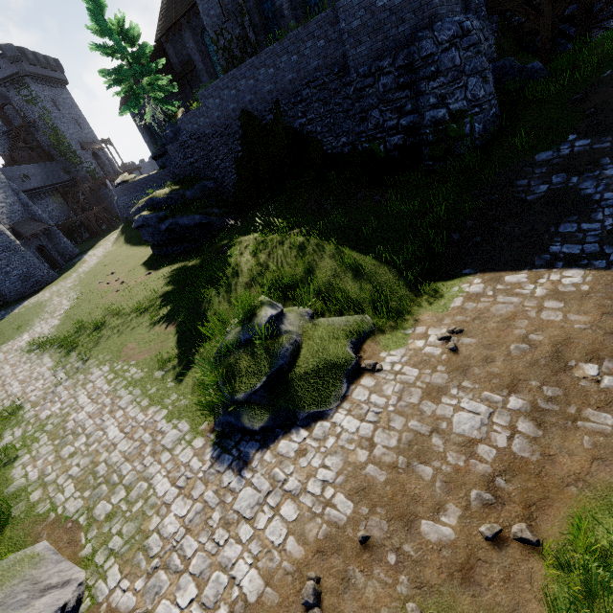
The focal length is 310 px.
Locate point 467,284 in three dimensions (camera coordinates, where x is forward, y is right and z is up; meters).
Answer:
(7.53, 3.97, 0.53)

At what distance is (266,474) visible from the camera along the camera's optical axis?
5559 millimetres

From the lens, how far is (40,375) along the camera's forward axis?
12.1 meters

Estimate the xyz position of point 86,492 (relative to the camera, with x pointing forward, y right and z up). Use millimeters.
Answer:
(6559, -4704, -3986)

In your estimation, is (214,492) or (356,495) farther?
(214,492)

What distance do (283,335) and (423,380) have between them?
10.8ft

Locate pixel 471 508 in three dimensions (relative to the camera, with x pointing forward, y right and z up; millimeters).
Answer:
(4164, 2245, -2739)

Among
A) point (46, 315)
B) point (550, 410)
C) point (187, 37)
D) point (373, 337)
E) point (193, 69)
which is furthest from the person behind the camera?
point (193, 69)

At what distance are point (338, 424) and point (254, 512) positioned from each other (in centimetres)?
205

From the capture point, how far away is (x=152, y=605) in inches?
175

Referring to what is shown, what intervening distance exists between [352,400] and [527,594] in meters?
3.45

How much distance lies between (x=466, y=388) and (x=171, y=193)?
21435 mm

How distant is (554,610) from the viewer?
10.3 ft

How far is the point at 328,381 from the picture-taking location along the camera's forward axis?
21.5ft

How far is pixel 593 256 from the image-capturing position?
6.49 m

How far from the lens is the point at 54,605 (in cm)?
451

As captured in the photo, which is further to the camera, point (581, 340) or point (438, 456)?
point (581, 340)

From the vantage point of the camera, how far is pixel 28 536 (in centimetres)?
607

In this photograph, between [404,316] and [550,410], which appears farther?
[404,316]

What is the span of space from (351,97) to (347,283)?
8.90 meters

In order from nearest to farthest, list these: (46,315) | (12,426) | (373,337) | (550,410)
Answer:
(550,410), (373,337), (12,426), (46,315)

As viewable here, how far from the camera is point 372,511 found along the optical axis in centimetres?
454

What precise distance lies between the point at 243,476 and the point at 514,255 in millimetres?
7848
